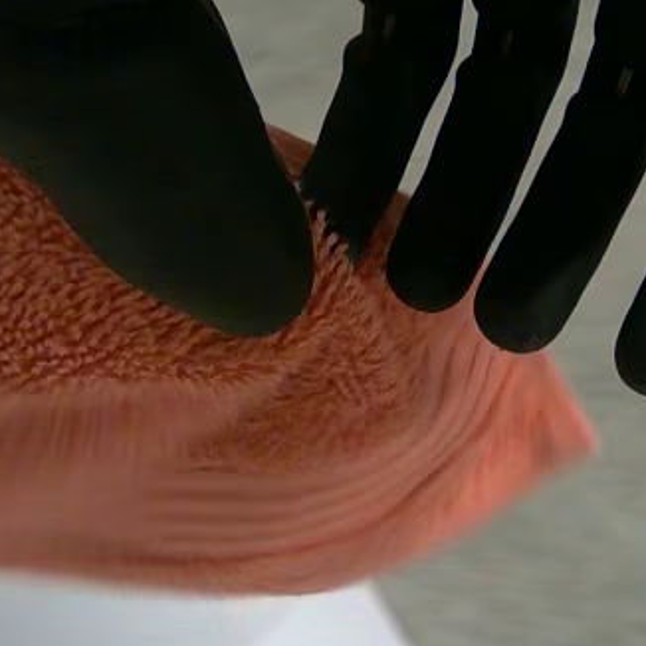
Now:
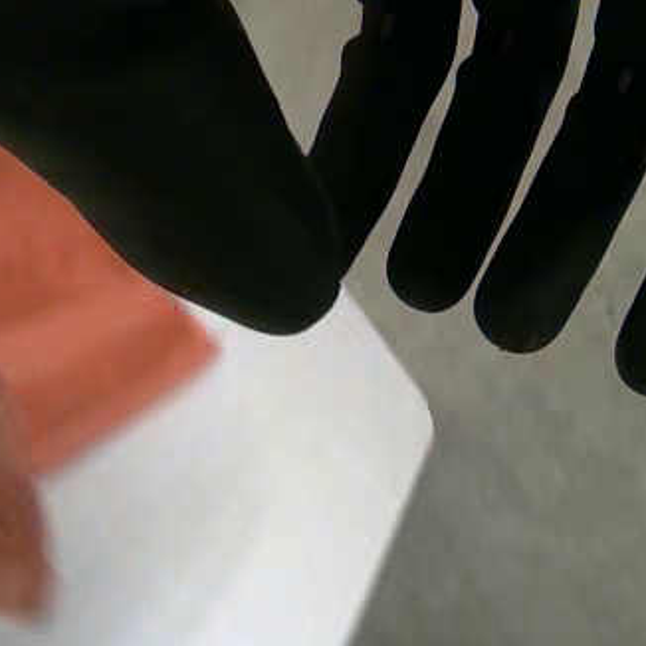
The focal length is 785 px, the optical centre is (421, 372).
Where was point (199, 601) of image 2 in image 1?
out of view
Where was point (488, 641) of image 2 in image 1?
out of view
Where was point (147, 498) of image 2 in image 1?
out of view
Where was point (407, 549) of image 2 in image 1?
out of view
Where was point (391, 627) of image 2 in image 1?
out of view
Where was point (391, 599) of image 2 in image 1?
out of view
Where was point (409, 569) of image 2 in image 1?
out of view
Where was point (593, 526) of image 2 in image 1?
out of view
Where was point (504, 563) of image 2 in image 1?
out of view
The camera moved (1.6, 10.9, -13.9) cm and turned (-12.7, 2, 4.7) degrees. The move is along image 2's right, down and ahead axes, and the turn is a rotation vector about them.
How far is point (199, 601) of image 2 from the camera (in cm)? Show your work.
Match in image 1: out of view, so can't triangulate
Depth ≈ 41.8 cm
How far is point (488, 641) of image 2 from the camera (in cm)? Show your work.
Match in image 1: out of view, so can't triangulate
Depth ≈ 93.1 cm
